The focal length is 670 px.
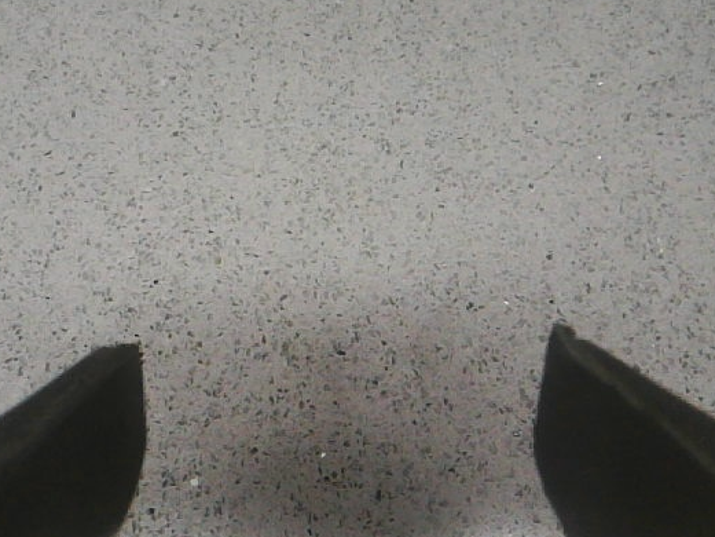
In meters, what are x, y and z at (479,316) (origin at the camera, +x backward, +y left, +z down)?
(-0.280, -0.050, 0.019)

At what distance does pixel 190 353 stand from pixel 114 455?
0.587 ft

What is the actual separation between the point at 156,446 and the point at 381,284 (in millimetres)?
109

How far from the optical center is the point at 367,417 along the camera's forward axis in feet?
0.876

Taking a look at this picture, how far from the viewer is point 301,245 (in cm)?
28.8

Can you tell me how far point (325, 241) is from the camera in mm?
289

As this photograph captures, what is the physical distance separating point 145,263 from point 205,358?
49mm

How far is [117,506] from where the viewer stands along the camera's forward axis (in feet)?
0.324

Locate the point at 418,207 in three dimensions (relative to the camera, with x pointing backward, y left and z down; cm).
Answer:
(-29.4, -2.7, -2.7)

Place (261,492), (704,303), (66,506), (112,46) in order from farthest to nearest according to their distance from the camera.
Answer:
(112,46) > (704,303) > (261,492) > (66,506)

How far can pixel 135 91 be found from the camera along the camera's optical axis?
0.310m

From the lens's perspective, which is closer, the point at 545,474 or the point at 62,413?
the point at 62,413

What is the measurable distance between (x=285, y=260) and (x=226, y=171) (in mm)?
50

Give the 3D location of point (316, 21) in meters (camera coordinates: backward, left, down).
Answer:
(-0.323, 0.020, -0.120)

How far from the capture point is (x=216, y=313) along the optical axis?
278 millimetres

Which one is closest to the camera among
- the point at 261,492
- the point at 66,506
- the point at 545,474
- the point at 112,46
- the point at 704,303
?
the point at 66,506

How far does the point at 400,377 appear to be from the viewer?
0.893 ft

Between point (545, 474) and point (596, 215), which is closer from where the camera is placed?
point (545, 474)

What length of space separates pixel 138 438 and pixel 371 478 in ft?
0.549

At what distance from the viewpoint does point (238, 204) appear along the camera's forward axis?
293 mm

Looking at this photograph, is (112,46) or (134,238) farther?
(112,46)

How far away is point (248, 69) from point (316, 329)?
0.426ft

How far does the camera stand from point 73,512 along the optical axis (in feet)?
0.282
